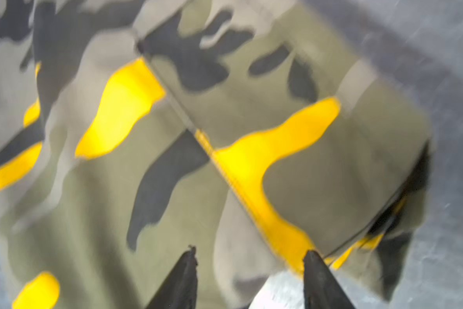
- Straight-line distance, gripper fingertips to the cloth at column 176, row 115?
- 10.3 centimeters
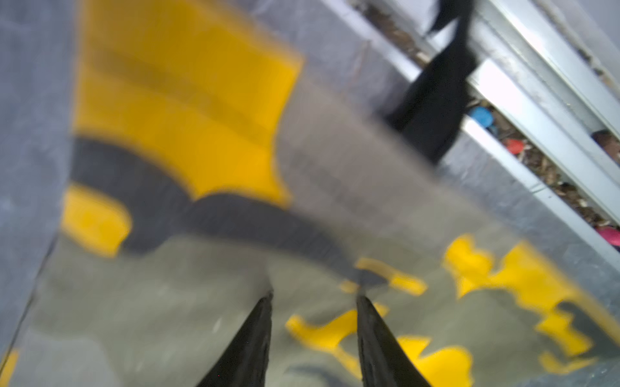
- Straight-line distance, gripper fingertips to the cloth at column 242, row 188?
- 5.7 centimeters
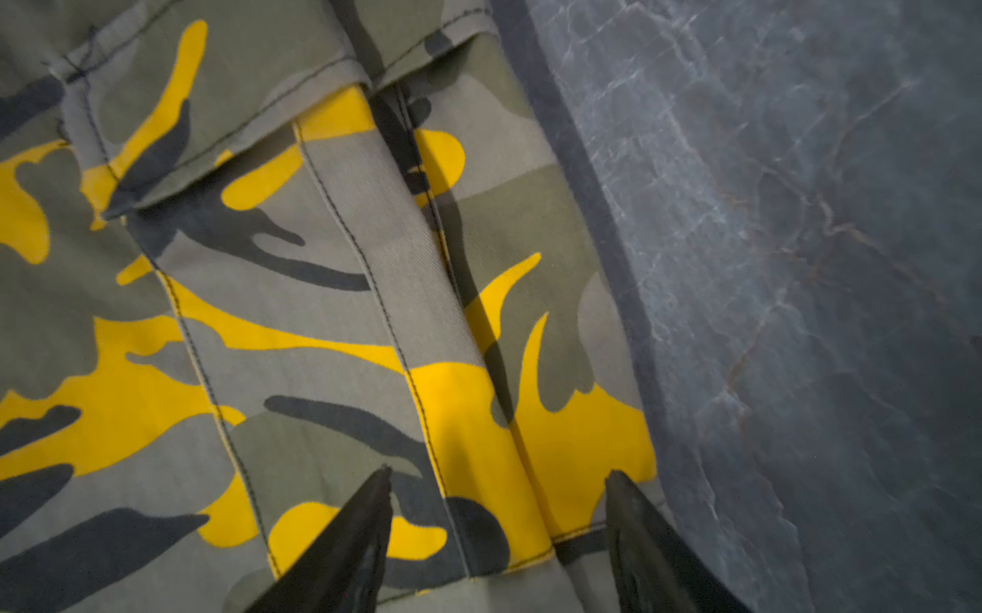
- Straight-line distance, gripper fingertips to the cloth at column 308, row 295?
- 8.6 centimeters
